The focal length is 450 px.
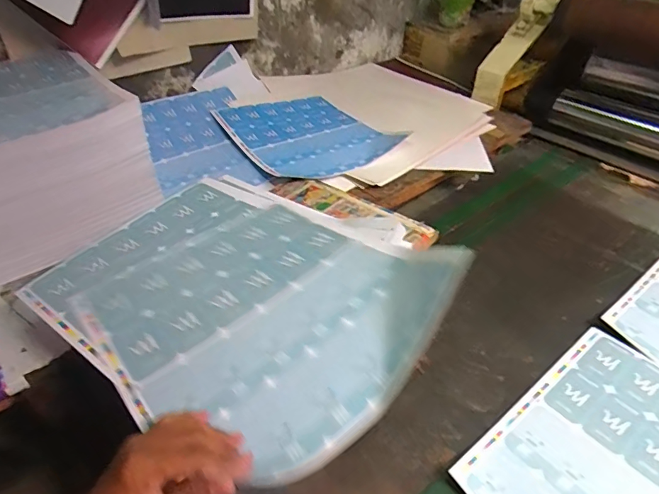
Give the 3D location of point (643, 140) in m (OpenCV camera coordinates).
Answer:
(0.804, -0.275, 1.223)

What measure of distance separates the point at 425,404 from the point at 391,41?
1.299 metres

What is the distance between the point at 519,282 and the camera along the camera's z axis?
85.1cm

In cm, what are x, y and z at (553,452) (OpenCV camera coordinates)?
(29.6, 27.5, 63.0)

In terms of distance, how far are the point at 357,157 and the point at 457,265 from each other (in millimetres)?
611

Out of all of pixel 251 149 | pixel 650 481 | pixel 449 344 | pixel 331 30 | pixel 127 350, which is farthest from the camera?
pixel 331 30

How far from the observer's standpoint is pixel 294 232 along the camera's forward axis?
0.677 meters

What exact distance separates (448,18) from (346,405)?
1.393 meters

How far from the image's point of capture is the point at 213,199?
2.515 ft

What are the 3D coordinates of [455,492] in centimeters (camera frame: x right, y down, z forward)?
(15.8, 31.3, 59.0)

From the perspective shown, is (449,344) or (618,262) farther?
(618,262)

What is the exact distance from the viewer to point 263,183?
96.7cm

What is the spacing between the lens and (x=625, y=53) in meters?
1.293

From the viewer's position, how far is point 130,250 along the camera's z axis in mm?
667

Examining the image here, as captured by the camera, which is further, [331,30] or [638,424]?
[331,30]

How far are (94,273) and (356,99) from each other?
946 mm

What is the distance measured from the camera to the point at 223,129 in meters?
1.091

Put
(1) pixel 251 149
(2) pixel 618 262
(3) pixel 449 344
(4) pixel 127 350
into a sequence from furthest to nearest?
(1) pixel 251 149 → (2) pixel 618 262 → (3) pixel 449 344 → (4) pixel 127 350

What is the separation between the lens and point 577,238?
949mm

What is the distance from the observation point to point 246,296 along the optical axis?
1.882 ft

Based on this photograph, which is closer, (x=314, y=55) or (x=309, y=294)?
(x=309, y=294)

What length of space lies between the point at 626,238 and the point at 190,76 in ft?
3.507

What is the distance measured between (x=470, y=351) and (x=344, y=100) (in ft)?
2.844
